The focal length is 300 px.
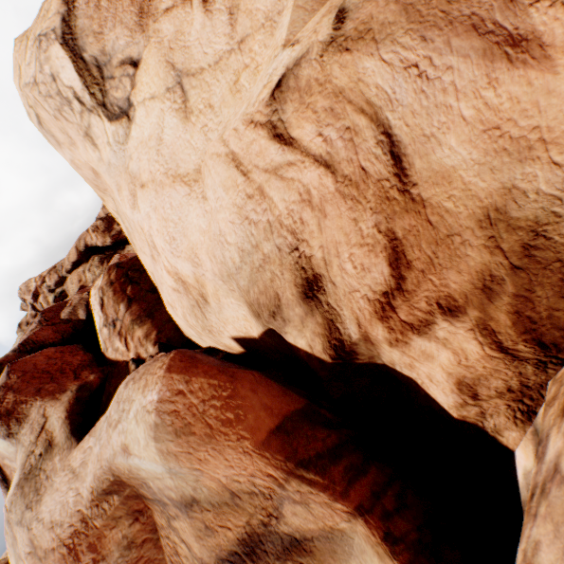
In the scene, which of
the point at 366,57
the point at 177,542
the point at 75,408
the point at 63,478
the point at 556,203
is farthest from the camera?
the point at 75,408

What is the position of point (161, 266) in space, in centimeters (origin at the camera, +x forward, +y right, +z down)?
(599, -235, -30)

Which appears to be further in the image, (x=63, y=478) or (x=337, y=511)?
(x=63, y=478)

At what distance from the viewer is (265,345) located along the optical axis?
5044mm

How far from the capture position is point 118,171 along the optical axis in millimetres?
7006

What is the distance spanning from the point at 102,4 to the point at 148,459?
28.9ft

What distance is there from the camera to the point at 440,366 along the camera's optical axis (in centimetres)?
319

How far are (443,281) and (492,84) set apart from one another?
175 cm

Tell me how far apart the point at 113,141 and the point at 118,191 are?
3.71 ft

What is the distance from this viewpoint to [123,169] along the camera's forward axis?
22.2 feet

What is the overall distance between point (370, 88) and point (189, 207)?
3494mm

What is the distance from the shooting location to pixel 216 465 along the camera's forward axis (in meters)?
3.55

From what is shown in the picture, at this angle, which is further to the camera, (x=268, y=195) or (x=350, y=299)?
(x=268, y=195)

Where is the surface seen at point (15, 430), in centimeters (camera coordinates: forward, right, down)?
(717, -608, 340)

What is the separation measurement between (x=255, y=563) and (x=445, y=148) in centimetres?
509

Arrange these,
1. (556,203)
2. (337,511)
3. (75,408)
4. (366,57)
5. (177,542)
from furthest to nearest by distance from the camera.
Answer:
(75,408) > (177,542) > (337,511) > (366,57) > (556,203)

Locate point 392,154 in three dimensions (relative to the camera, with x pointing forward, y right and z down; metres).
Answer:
(3.02, 1.12, -1.30)

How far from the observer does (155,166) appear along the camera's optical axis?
228 inches

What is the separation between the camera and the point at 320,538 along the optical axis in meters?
3.36

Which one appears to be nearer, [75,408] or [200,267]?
[200,267]

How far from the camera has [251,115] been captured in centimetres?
366

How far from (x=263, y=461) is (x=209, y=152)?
4004mm

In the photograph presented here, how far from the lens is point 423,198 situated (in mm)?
3002
